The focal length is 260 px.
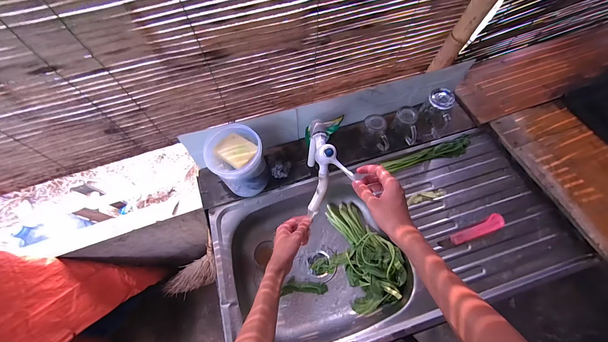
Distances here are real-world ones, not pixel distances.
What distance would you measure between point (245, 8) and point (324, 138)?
1.028ft

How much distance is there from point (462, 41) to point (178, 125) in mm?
829

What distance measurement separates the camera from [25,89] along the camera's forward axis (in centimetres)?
52.3

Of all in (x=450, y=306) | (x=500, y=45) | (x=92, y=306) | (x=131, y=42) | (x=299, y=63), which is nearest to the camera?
(x=450, y=306)

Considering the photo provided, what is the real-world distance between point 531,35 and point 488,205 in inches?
25.20

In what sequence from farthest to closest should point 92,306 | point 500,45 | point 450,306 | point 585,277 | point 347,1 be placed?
point 585,277 → point 92,306 → point 500,45 → point 347,1 → point 450,306

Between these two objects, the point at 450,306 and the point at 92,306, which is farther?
the point at 92,306

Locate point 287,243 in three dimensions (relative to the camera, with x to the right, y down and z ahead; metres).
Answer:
(-0.034, 0.154, 0.552)

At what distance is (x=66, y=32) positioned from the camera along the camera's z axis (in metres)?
0.461

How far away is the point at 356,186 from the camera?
46.9 cm

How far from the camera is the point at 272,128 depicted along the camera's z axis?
2.463 ft

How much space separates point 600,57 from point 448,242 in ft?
2.642

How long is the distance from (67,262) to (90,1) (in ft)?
3.047

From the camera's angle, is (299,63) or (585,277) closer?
(299,63)

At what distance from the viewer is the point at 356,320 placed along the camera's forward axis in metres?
0.664

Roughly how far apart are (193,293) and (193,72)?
119.3cm

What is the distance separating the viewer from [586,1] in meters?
0.815

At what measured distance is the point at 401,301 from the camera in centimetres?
63.8

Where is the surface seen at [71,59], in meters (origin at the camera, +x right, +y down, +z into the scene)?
(-0.451, -0.217, 0.503)

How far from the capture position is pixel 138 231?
0.977 metres

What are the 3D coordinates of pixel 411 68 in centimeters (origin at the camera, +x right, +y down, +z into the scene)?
(35.0, -33.4, 84.8)

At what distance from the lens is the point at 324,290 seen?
73.6 centimetres
